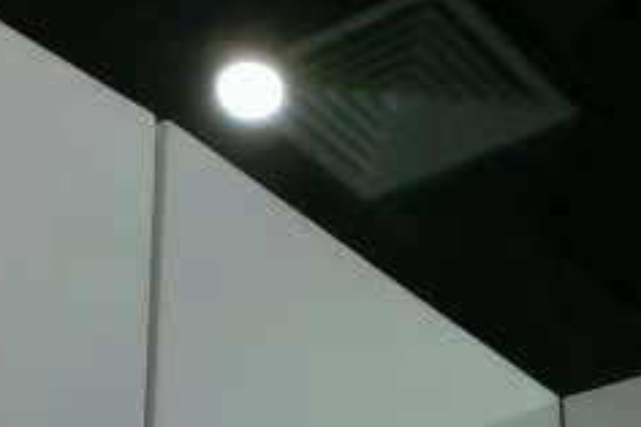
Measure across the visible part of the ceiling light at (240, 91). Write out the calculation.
Actual size ≈ 15.3 cm
Edges: (213, 91), (283, 91)
Size in pixels = 283 - 213 = 70 px
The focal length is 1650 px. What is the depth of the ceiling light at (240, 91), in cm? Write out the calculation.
Depth = focal length · actual size / size in pixels = 1650 · 15.3 / 70 = 360.6 cm
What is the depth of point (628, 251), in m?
4.415
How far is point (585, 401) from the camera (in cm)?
114.6
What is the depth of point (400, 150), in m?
3.809
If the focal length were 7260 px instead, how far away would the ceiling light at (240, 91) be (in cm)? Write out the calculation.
Depth = focal length · actual size / size in pixels = 7260 · 15.3 / 70 = 1586.8 cm
